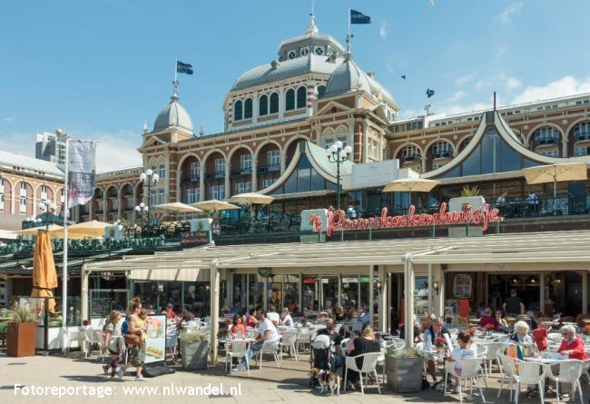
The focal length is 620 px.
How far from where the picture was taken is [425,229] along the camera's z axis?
21.1 meters

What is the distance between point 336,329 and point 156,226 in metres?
18.5

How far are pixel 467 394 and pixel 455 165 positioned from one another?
16.9 m

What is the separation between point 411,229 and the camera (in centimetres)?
2167

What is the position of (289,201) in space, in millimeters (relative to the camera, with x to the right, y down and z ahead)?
(-299, -46, 31562)

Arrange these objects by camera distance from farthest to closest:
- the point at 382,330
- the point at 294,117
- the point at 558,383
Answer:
1. the point at 294,117
2. the point at 382,330
3. the point at 558,383

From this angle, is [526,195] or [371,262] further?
[526,195]

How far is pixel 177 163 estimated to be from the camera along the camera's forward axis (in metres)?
54.3

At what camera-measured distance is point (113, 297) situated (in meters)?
18.9

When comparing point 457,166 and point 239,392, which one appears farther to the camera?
point 457,166

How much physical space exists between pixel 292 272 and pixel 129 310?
10953 millimetres

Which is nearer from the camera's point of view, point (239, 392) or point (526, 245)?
point (239, 392)

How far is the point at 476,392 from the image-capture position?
427 inches

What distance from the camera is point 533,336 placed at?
457 inches

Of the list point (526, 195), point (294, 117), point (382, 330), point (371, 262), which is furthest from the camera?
point (294, 117)

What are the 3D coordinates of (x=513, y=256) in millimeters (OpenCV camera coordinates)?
(3801, 948, 10852)

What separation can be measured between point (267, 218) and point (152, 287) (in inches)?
223

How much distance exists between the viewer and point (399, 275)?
21.7 metres

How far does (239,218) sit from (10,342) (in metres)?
13.8

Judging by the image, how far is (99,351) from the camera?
51.3 feet

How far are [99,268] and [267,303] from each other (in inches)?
324

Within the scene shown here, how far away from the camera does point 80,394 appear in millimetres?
10211

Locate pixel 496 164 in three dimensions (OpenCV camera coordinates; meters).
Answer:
(8.20, -1.51, 25.30)
